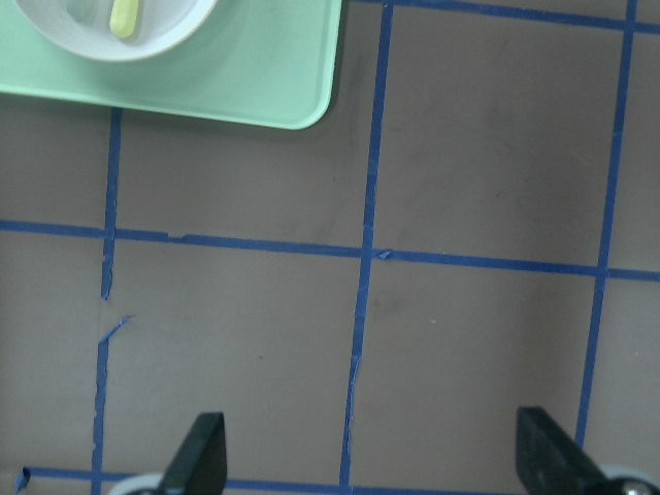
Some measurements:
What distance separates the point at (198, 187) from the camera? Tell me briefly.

0.448 m, roughly.

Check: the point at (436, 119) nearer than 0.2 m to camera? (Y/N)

N

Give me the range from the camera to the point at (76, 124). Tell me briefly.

0.438 m, roughly.

